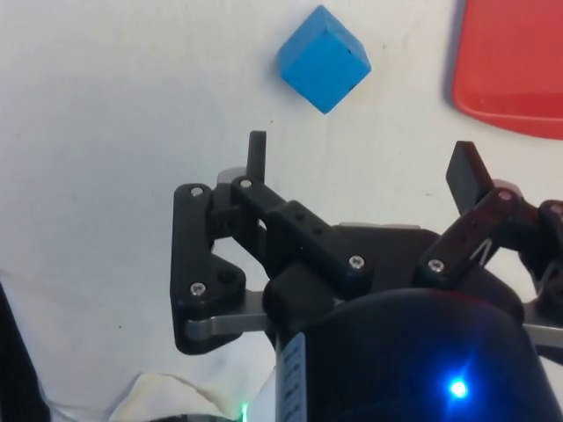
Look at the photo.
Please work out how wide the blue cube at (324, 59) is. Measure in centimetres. Just about 6.6cm.
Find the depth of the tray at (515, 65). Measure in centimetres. I'd estimate 44.7cm.
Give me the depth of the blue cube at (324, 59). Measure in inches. 15.7in from the camera.
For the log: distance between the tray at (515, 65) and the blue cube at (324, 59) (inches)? They're about 6.7in apart.
